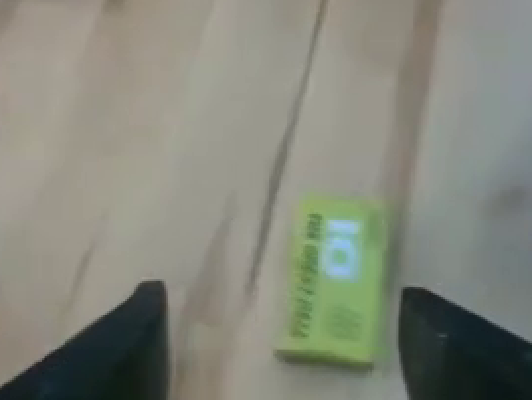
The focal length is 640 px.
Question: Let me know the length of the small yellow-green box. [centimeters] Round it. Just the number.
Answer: 5

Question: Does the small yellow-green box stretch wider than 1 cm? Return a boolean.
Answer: true

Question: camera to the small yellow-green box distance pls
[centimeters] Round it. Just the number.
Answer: 20

